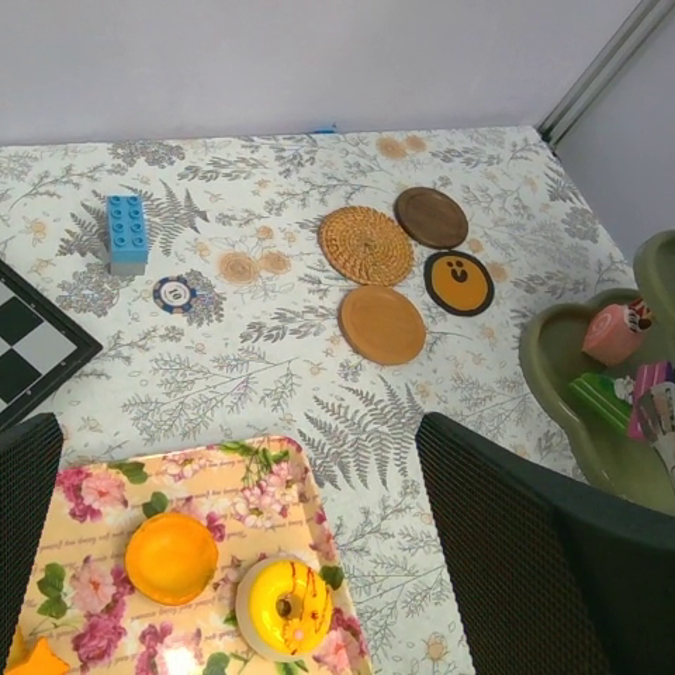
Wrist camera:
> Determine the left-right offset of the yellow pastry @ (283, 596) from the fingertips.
2.5 centimetres right
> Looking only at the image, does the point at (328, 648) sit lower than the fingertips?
yes
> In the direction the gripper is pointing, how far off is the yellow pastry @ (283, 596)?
5.4 centimetres
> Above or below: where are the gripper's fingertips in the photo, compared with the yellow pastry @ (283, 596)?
above
